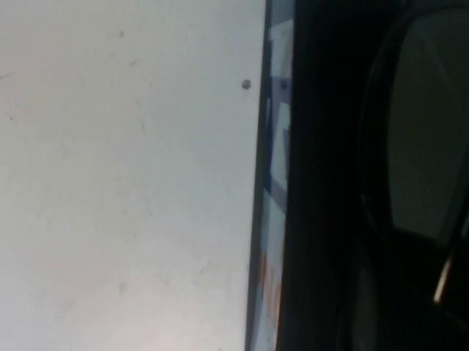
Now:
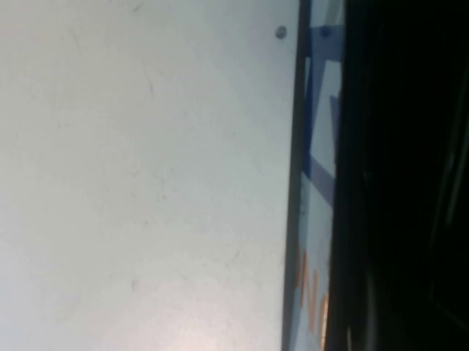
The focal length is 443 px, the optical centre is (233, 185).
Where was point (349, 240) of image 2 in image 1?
[298, 240]
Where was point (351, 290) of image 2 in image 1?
[300, 280]
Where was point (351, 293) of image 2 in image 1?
[300, 282]
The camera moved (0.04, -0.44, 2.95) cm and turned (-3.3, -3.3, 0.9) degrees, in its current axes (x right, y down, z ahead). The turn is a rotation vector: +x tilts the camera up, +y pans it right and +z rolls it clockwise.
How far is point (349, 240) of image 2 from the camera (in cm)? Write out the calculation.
Same point in image 1: (298, 240)
Lens distortion: small
Without the rotation = (298, 240) rotated by (3.3, 3.3, -0.9) degrees = (325, 213)
Parallax in y = 213 - 240 = -27 px
Pixels from centre = 213 - 185 = 28 px
Depth = (focal length * move down - pixels from centre * move ahead) / parallax = (443 * (-0.44) - 28 * 2.95) / (-27) = (-194.92 - 82.6) / (-27) = -277.52 / (-27) = 10.3 cm
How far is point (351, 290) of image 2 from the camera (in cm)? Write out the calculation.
Same point in image 1: (300, 280)
Lens distortion: small
Without the rotation = (300, 280) rotated by (3.3, 3.3, -0.9) degrees = (327, 253)
Parallax in y = 253 - 290 = -37 px
Pixels from centre = 253 - 185 = 68 px
Depth = (focal length * move down - pixels from centre * move ahead) / parallax = (443 * (-0.44) - 68 * 2.95) / (-37) = (-194.92 - 200.6) / (-37) = -395.52 / (-37) = 10.7 cm
